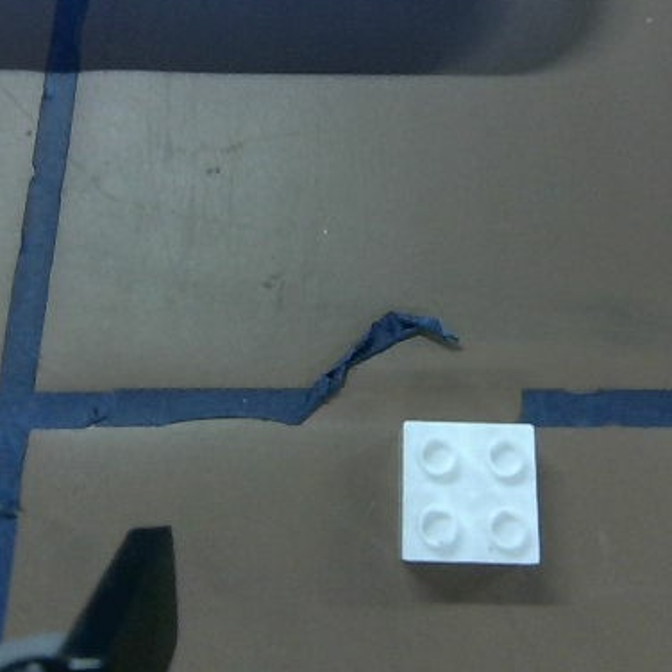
**Robot self-check: advance 0.6 in in gripper direction; still short of the white block? Return a boolean.**
true

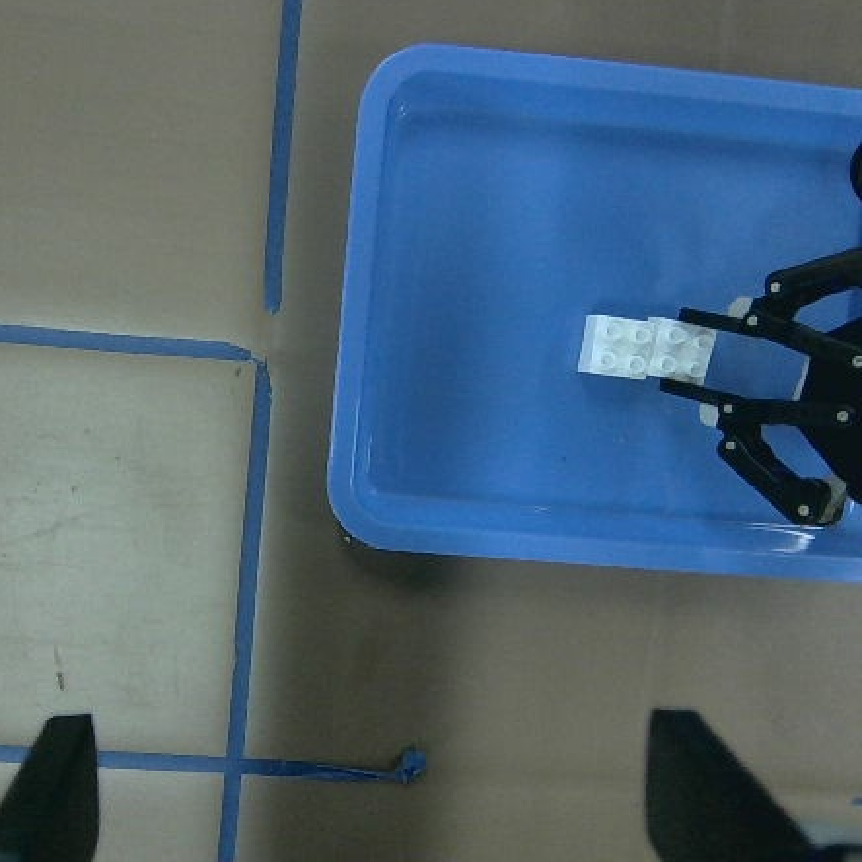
**Robot self-check: advance 6 in in gripper direction; still short of the tray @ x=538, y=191? Return a boolean.**
true

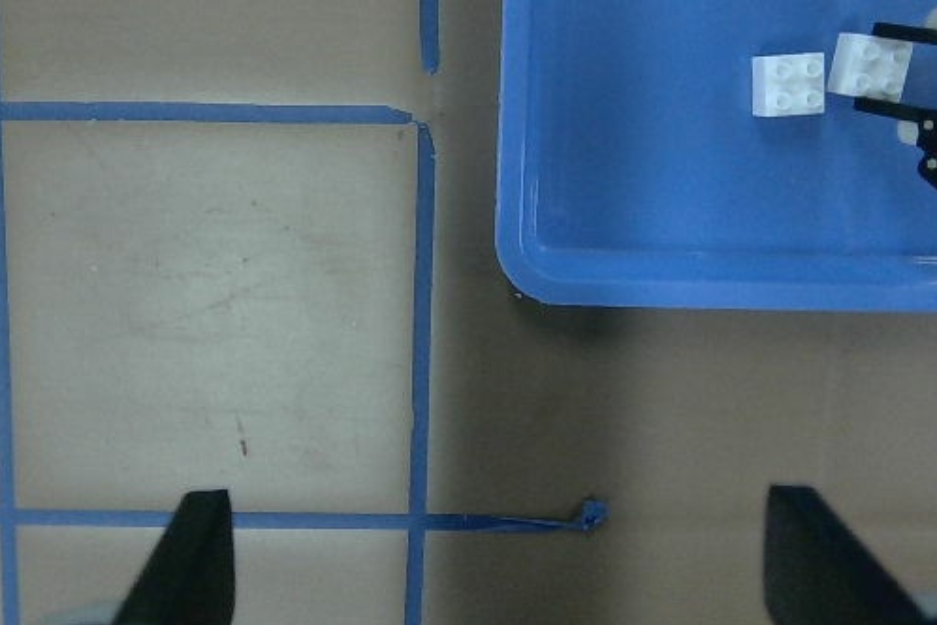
**Robot self-check: advance 20 in in gripper direction; still short of the white block @ x=789, y=81? Return a boolean.**
false

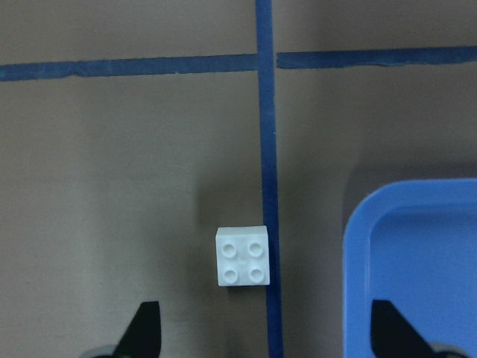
**Robot self-check: advance 4.8 in in gripper direction; still short of the white block? Return a boolean.**
false

